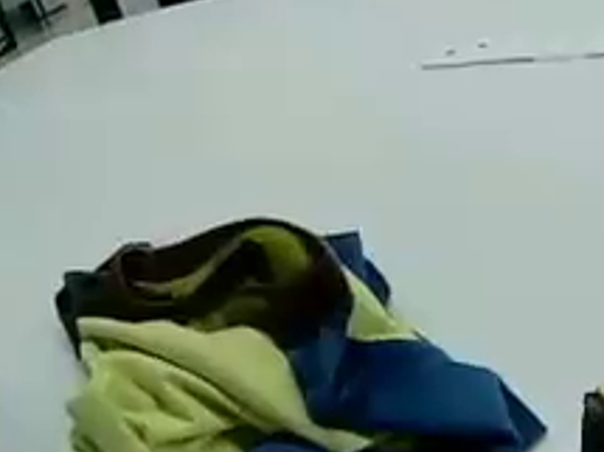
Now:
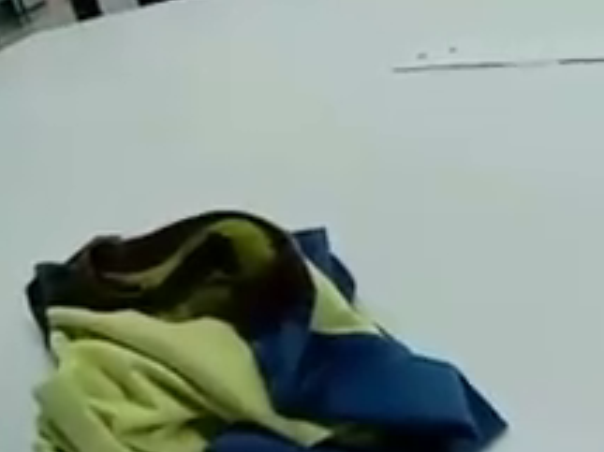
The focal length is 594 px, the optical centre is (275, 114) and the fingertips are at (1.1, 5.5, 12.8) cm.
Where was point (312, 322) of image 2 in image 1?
[348, 329]
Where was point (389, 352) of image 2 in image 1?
[426, 358]
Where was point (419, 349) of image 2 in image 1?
[457, 355]
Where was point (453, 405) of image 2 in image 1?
[493, 411]
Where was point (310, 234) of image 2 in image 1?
[343, 238]
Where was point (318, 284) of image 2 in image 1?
[355, 291]
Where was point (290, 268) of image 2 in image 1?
[326, 274]
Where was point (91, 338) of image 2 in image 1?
[122, 349]
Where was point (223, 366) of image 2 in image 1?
[259, 376]
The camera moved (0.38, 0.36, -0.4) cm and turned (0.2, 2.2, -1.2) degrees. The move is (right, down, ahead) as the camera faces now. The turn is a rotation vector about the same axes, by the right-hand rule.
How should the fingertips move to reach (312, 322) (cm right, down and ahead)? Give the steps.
Same point in image 1: (348, 329)
Lens distortion: too large to triangulate
Estimated depth ≈ 25.4 cm
Right of the camera ≈ 1.6 cm
Down from the camera ≈ 9.3 cm
Offset = (right, down, depth) - fingertips = (1.6, 9.3, 25.4) - (1.1, 5.5, 12.8) = (0.5, 3.8, 12.6) cm
If I closed now, would that point be between the fingertips? no
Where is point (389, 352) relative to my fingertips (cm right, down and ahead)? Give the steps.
Same point in image 1: (426, 358)
Lens distortion: too large to triangulate
Estimated depth ≈ 22.9 cm
Right of the camera ≈ 4.7 cm
Down from the camera ≈ 9.9 cm
Offset = (right, down, depth) - fingertips = (4.7, 9.9, 22.9) - (1.1, 5.5, 12.8) = (3.6, 4.4, 10.1) cm
If I closed now, would that point be between the fingertips? no
